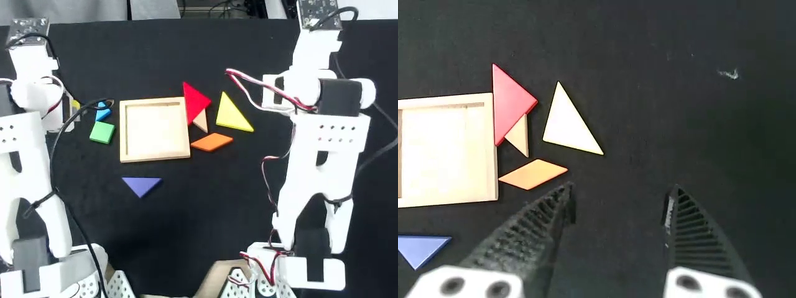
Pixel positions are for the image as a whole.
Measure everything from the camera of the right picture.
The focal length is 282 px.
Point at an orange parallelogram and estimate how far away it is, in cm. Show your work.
Position in the image: (533, 174)
Edges: (528, 164), (538, 185)
Apparent size = sqrt((538 - 528)**2 + (185 - 164)**2) = 23 px
Actual size ~ 2.6 cm
Distance = focal length * actual size / apparent size = 282 * 2.6 / 23 = 31.9 cm
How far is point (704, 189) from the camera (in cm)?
29.4
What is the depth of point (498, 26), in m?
0.318
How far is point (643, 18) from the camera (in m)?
0.309
